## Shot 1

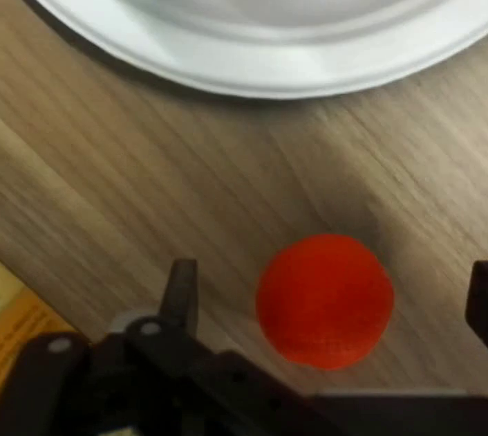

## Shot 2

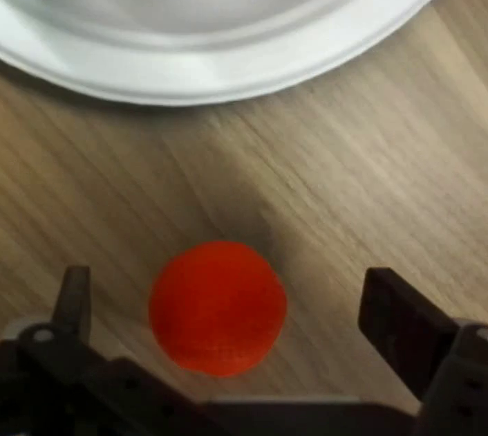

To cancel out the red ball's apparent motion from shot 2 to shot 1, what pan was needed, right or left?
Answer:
right
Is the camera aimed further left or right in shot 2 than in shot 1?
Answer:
right
